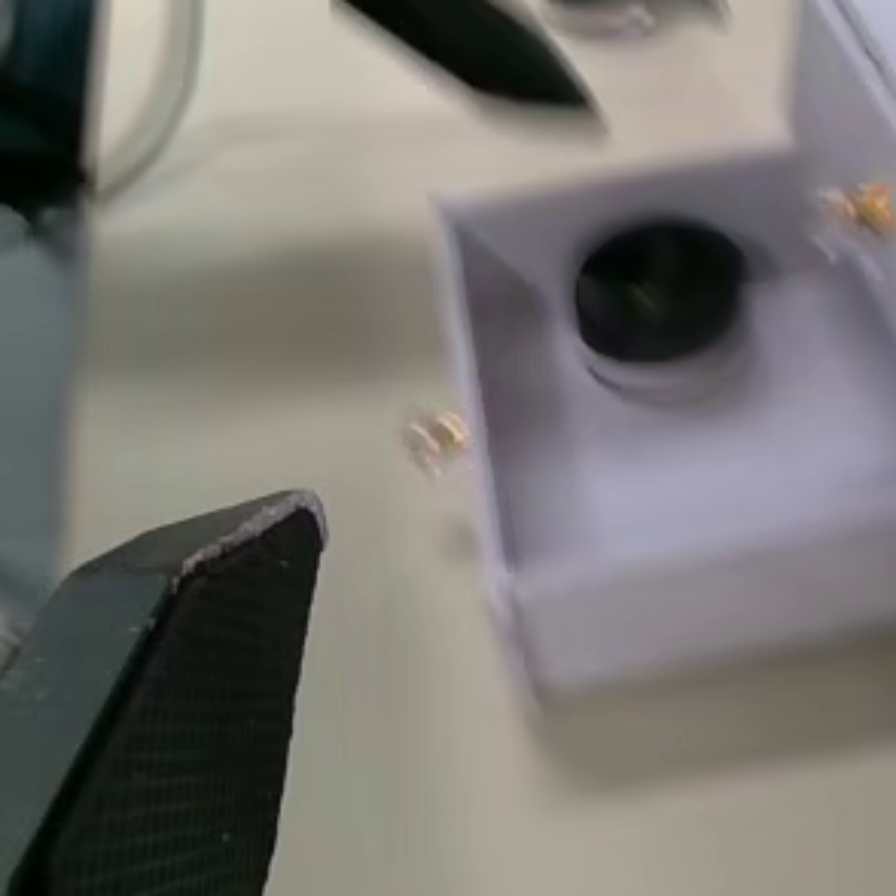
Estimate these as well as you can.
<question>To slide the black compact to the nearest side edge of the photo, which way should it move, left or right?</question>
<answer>Right.</answer>
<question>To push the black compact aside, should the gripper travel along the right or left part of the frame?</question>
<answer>Right.</answer>
